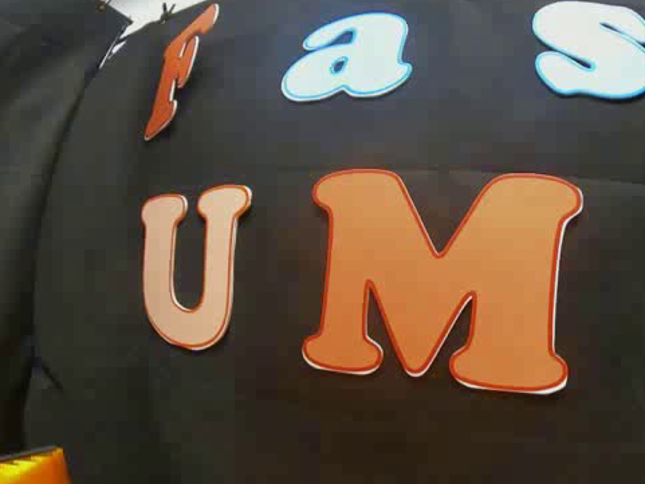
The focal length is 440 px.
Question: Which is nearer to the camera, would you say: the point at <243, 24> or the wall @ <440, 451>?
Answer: The wall @ <440, 451>.

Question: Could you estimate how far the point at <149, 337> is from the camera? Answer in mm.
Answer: 693 mm.

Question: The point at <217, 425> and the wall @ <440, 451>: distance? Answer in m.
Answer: 0.392 m.

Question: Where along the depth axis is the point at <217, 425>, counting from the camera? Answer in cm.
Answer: 67.5 cm.

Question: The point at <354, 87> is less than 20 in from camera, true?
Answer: No.

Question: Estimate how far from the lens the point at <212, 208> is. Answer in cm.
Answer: 70.6 cm.

